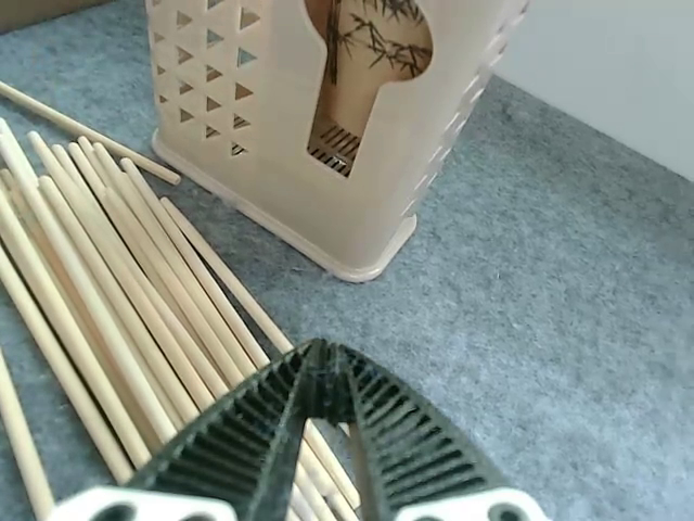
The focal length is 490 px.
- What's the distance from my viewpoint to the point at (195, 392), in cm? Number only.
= 17.9
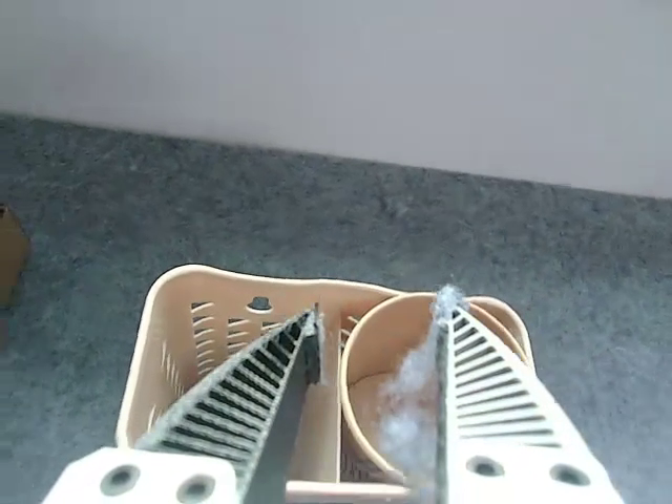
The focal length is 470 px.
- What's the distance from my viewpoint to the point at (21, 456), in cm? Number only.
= 27.5
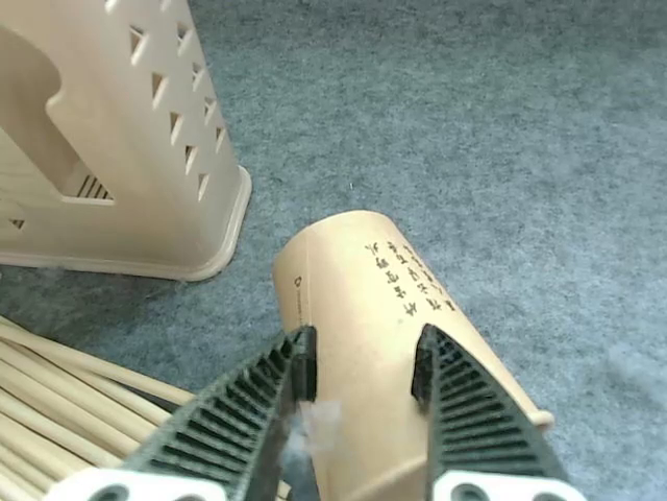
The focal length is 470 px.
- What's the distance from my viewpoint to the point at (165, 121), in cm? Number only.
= 16.0
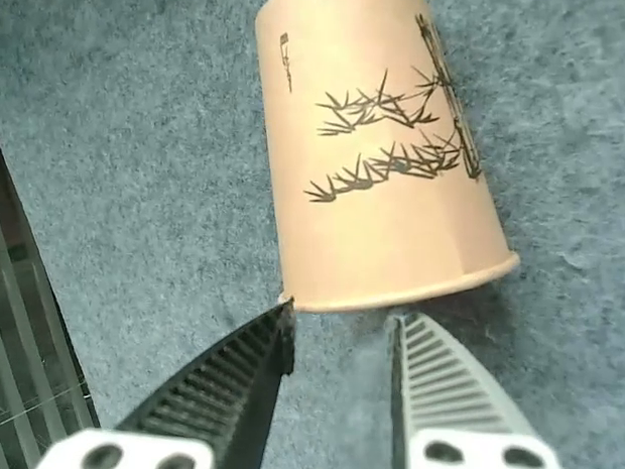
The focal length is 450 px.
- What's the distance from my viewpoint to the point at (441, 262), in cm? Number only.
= 11.2
